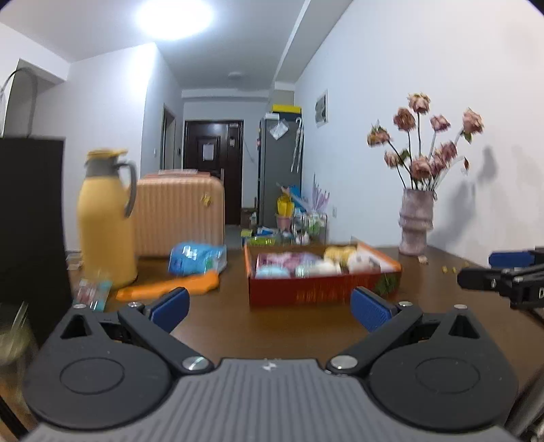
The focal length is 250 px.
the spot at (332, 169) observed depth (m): 2.28
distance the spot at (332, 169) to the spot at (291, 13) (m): 1.76
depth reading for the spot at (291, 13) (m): 1.93
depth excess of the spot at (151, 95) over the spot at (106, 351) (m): 2.60
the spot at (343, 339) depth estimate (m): 0.37
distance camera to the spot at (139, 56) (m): 2.32
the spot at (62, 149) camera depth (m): 0.34
